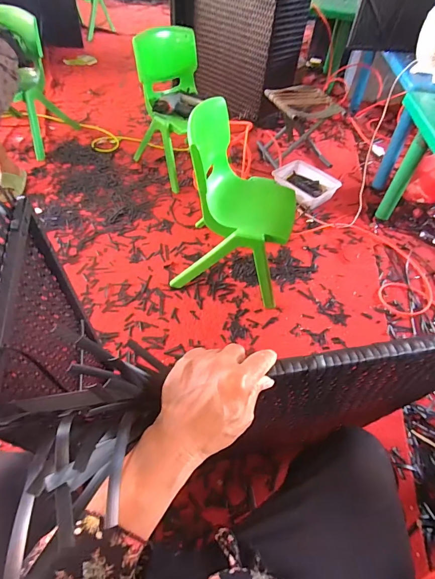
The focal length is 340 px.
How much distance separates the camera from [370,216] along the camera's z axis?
1568mm

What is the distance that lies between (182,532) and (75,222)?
1.169 metres

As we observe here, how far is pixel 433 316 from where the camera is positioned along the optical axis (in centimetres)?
121.3

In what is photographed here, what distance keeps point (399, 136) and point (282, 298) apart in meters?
1.032

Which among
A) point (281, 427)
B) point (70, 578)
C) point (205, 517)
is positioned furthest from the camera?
point (281, 427)

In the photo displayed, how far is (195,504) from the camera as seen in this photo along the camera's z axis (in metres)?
0.781

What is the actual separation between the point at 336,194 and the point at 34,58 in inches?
61.85

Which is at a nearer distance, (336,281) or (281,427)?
(281,427)

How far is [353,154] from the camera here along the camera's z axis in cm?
197.0

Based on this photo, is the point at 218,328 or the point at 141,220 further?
the point at 141,220

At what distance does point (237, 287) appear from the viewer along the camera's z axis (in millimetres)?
1220

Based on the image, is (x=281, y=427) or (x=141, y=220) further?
(x=141, y=220)

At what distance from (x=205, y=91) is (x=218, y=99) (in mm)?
1571

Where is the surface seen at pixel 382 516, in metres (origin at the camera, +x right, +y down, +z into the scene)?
(0.212, 0.292, 0.431)

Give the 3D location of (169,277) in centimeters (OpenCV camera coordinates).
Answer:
(-17.7, -4.4, 124.0)

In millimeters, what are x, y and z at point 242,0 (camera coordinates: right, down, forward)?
(139, -1588, 1838)

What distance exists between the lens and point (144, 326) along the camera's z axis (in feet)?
3.568

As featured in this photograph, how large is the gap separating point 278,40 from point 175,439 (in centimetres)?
248.2

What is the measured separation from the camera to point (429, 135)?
42.77 inches

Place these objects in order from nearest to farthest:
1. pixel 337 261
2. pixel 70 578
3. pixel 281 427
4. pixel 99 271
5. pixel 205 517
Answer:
pixel 70 578 < pixel 205 517 < pixel 281 427 < pixel 99 271 < pixel 337 261

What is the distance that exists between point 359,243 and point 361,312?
15.42 inches

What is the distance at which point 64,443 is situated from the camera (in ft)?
0.798

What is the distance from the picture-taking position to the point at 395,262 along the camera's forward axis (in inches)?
54.75
